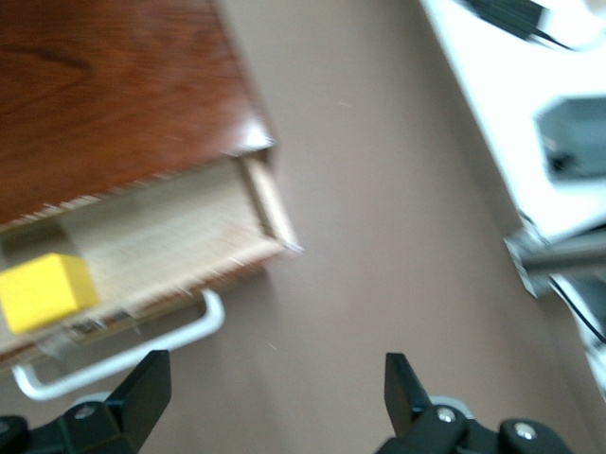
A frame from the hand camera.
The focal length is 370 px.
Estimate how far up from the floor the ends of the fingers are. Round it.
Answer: I'd estimate 31 cm.
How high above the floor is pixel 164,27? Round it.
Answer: It's 20 cm up.
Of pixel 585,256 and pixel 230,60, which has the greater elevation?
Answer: It's pixel 230,60.
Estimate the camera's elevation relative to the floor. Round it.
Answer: The camera is at 49 cm.
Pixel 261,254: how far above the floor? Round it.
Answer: Its height is 18 cm.
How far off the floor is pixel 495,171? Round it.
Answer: Its height is 0 cm.
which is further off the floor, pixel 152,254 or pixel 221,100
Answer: Pixel 221,100 is higher.
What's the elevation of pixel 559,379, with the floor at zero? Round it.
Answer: Its height is 0 cm.
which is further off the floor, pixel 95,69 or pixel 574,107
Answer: It's pixel 95,69.
